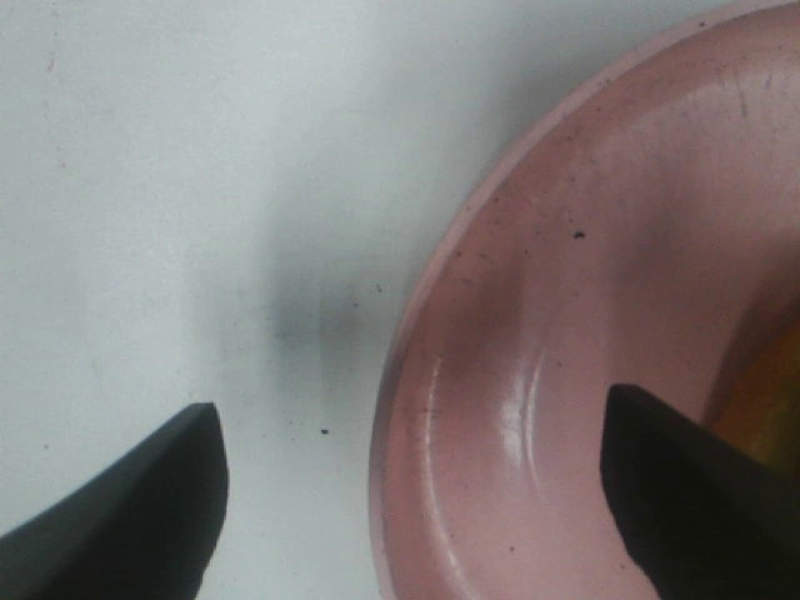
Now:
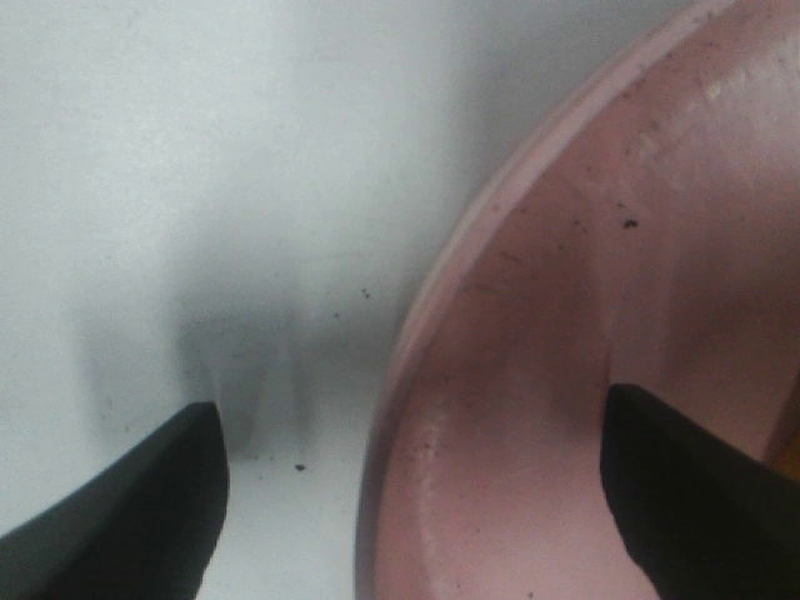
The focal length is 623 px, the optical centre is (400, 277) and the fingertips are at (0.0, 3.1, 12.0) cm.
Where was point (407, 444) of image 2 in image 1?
[408, 408]
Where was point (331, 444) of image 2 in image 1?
[348, 411]
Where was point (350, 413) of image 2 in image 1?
[363, 384]
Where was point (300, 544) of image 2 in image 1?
[324, 500]
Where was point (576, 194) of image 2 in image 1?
[533, 208]
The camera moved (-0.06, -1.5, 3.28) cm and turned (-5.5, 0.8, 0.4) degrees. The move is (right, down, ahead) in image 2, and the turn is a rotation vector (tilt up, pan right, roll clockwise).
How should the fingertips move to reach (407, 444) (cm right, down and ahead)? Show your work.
Match in image 1: (408, 408)
Lens distortion: small
Corrected for the turn = (408, 408) rotated by (5.5, -0.8, -0.4) degrees = (400, 347)
Shift in y = 347 - 444 = -97 px
Pixels from centre = 347 - 277 = 70 px
Depth = (focal length × move down - pixels from centre × move ahead) / shift = (623 × (-1.5) - 70 × 3.28) / (-97) = (-934.5 - 229.6) / (-97) = -1164.1 / (-97) = 12.0 cm
Right of the camera = (x - centre x) × depth / focal length = (407 - 400) × 12.0 / 623 = 0.1 cm
Down from the camera = (y - centre y) × depth / focal length = (444 - 277) × 12.0 / 623 = 3.2 cm
From the fingertips = (right, down, depth) - fingertips = (0.1, 3.2, 12.0) - (0.0, 3.1, 12.0) = (0.1, 0.1, 0.0) cm
Between the fingers? yes
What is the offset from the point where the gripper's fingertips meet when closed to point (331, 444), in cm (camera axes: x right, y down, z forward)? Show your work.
Match in image 1: (348, 411)
Lens distortion: small
Corrected for the turn = (348, 411) rotated by (5.5, -0.8, -0.4) degrees = (341, 350)
Shift in y = 350 - 444 = -94 px
Pixels from centre = 350 - 277 = 73 px
Depth = (focal length × move down - pixels from centre × move ahead) / shift = (623 × (-1.5) - 73 × 3.28) / (-94) = (-934.5 - 239.44) / (-94) = -1173.94 / (-94) = 12.5 cm
Right of the camera = (x - centre x) × depth / focal length = (331 - 400) × 12.5 / 623 = -1.4 cm
Down from the camera = (y - centre y) × depth / focal length = (444 - 277) × 12.5 / 623 = 3.4 cm
From the fingertips = (right, down, depth) - fingertips = (-1.4, 3.4, 12.5) - (0.0, 3.1, 12.0) = (-1.4, 0.3, 0.5) cm
Between the fingers? yes
